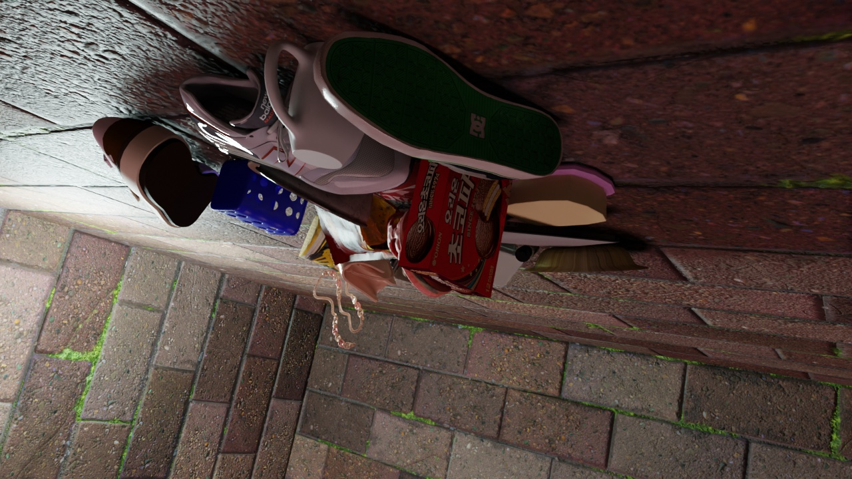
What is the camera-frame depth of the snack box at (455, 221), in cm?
63.7
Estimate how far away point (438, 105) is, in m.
0.476
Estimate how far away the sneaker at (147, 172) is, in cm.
91.2
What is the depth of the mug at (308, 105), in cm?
51.0
